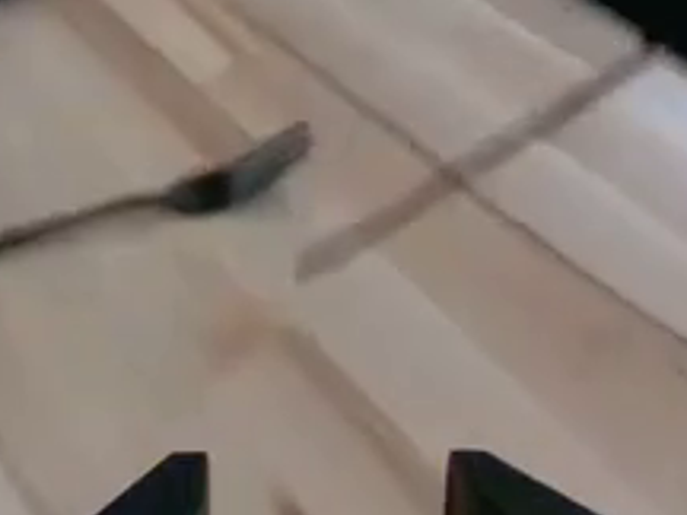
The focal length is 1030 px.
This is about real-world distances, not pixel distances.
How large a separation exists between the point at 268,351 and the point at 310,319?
0.068 ft

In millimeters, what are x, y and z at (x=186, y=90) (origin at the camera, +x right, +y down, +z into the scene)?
(-76, -79, 499)

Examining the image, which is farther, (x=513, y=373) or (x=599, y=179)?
(x=599, y=179)

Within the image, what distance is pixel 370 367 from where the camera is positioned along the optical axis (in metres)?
0.38

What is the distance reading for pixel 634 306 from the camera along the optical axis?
382 mm

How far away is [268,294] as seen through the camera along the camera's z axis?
41.1 centimetres

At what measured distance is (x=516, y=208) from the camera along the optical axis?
1.381 ft

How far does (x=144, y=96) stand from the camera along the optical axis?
0.50 m

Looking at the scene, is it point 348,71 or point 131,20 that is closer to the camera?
point 348,71

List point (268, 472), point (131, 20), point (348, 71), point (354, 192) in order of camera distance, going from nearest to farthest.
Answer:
1. point (268, 472)
2. point (354, 192)
3. point (348, 71)
4. point (131, 20)

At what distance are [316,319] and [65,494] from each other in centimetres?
11.4

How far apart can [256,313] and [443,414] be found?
87mm

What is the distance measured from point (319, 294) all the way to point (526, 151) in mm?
108

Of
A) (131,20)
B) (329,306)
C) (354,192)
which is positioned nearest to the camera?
(329,306)

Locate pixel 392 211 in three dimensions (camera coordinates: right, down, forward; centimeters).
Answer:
(1.9, -1.8, 43.0)

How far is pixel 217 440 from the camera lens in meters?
0.37

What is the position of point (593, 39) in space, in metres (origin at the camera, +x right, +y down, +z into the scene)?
(0.109, -0.096, 0.478)

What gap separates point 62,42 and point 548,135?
258mm

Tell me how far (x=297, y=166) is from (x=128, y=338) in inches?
4.22

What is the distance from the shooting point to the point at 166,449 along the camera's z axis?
37.0 centimetres

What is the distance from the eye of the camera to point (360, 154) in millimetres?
454

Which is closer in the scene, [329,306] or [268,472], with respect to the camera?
[268,472]

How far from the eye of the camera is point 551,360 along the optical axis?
0.37 meters
